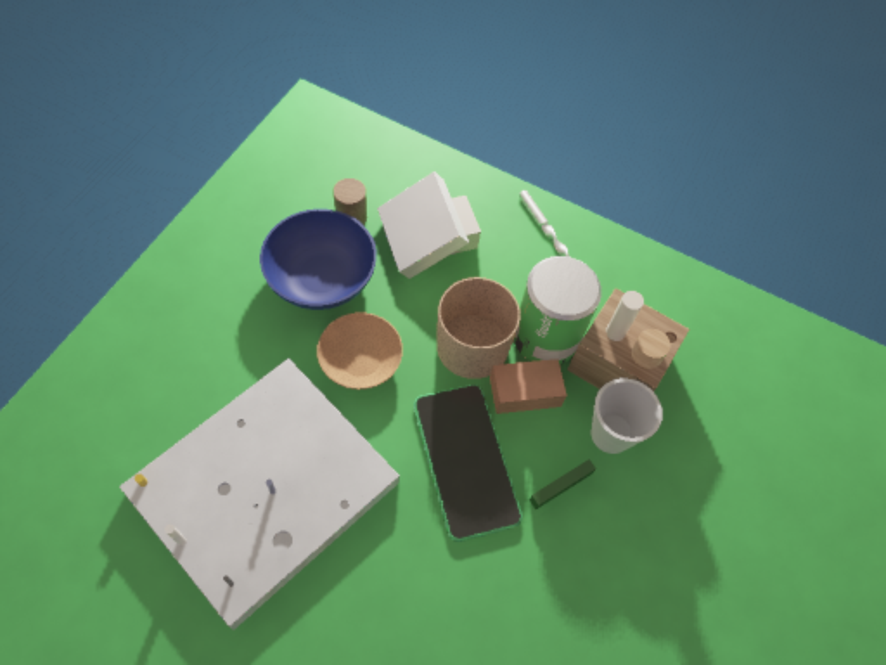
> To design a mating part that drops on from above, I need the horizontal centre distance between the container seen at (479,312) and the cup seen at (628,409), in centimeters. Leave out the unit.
17
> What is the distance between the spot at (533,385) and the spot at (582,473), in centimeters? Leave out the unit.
10
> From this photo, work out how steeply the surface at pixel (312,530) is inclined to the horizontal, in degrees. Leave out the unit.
0
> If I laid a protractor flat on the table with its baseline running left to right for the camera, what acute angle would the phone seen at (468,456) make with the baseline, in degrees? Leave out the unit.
75
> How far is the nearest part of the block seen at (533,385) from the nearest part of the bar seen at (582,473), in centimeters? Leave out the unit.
7
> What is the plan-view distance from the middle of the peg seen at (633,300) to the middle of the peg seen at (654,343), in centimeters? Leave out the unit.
4
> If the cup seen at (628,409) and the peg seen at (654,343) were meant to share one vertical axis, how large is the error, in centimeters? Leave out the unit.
7
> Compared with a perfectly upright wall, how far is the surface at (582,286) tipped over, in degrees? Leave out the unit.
90
